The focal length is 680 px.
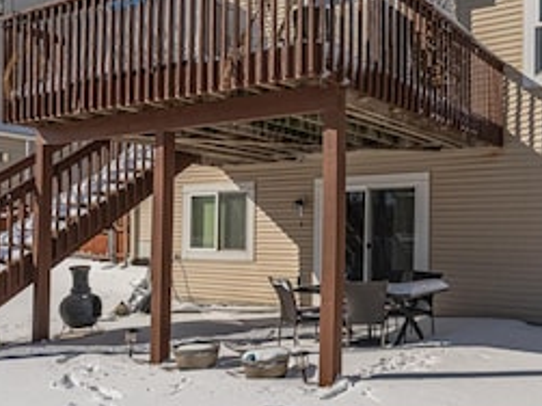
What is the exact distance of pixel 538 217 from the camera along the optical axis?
8600mm

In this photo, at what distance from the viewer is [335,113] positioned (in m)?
5.88

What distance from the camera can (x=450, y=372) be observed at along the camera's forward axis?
20.4ft

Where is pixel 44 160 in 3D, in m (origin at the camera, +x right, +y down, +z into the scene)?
(-2.69, -0.54, 8.59)

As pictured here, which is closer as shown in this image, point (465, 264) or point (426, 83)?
point (426, 83)

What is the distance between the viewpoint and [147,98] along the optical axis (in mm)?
6878

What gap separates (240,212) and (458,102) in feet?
16.8

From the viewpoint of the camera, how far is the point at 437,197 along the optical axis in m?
9.51

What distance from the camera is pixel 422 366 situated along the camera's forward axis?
255 inches

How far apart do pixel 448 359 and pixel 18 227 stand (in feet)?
18.4

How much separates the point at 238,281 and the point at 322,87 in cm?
663

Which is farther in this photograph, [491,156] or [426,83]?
[491,156]

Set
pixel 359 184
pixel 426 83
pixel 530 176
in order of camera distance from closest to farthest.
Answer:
pixel 426 83 → pixel 530 176 → pixel 359 184

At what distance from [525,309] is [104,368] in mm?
5217

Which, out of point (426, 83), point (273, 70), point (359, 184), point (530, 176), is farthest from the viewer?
point (359, 184)

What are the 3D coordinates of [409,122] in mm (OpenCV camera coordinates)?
(1546, -902, 7357)

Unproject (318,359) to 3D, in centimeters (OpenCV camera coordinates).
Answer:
(47, 144, 648)

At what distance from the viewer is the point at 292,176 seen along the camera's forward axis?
36.9 feet

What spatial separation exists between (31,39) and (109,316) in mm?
4925

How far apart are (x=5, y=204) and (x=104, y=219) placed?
4.02 ft

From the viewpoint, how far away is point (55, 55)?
799 centimetres

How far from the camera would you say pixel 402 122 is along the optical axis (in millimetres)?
7374
